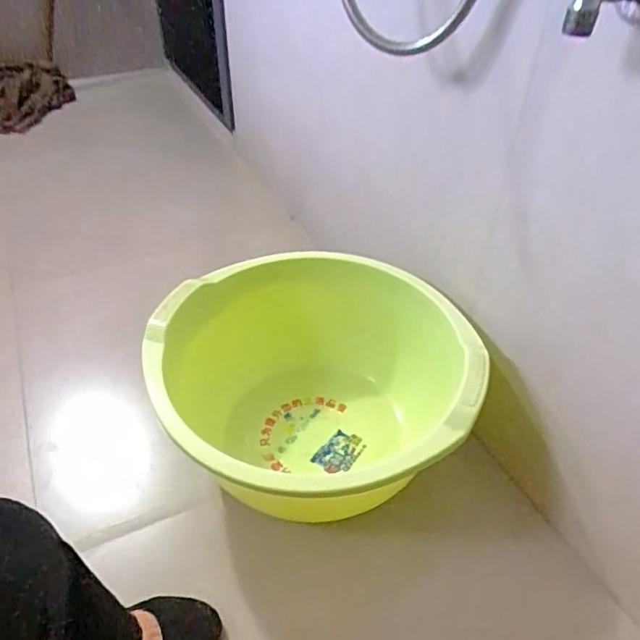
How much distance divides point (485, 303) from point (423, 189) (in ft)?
2.128

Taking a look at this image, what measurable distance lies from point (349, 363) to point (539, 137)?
0.453 meters

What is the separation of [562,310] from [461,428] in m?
0.186

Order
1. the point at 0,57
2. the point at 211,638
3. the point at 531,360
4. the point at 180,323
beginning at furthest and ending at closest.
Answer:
1. the point at 0,57
2. the point at 180,323
3. the point at 531,360
4. the point at 211,638

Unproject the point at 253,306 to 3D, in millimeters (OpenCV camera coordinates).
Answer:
(-101, -20, 836)

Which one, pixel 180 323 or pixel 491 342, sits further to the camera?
pixel 180 323

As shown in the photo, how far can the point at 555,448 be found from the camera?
0.675 metres

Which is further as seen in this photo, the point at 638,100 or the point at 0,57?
the point at 0,57

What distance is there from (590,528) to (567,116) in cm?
46.4

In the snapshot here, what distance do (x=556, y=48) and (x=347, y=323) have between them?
1.595 ft

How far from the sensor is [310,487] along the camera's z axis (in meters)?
0.543

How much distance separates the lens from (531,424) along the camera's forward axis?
0.683 meters

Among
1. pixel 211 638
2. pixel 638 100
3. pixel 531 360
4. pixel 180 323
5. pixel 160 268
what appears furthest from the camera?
pixel 160 268

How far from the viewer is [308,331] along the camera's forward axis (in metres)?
0.872

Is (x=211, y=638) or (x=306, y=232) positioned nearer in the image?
(x=211, y=638)

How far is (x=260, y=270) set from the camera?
81.9 centimetres

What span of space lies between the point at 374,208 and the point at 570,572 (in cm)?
87.5

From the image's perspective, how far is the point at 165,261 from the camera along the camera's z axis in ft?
4.320

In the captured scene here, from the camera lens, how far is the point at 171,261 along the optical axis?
1.319m

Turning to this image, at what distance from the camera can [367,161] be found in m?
1.202

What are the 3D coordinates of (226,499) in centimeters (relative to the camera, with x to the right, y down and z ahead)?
(-12.3, 23.5, 71.7)

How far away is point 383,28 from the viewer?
0.740 meters

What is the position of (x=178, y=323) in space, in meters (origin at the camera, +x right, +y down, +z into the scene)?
(-0.210, 0.005, 0.811)
